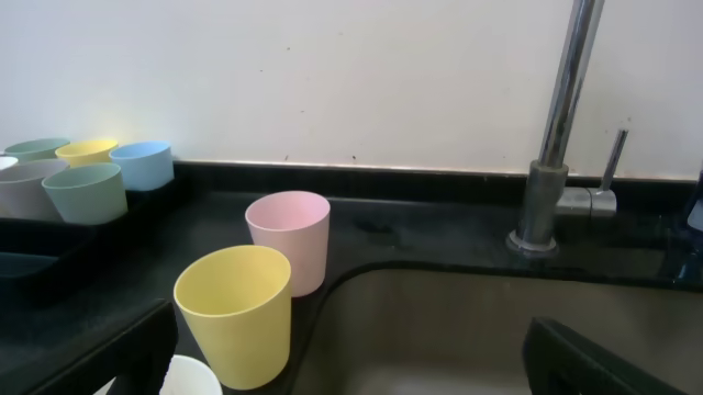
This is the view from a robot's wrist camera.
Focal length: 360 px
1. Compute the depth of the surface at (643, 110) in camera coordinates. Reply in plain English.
Measured from the camera, the surface at (643, 110) is 17.1 in away.
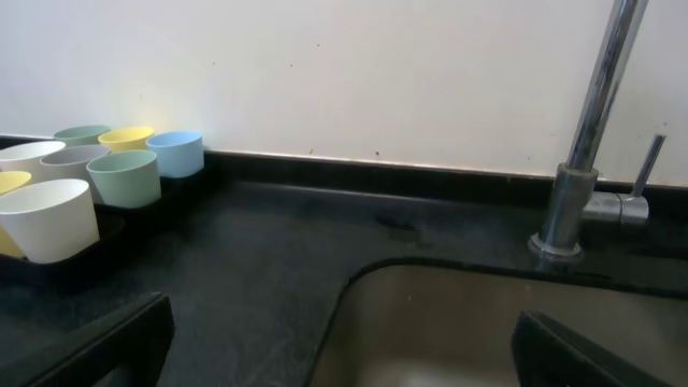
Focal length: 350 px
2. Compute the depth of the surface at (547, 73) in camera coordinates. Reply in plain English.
Measured from the camera, the surface at (547, 73) is 16.4 in away.
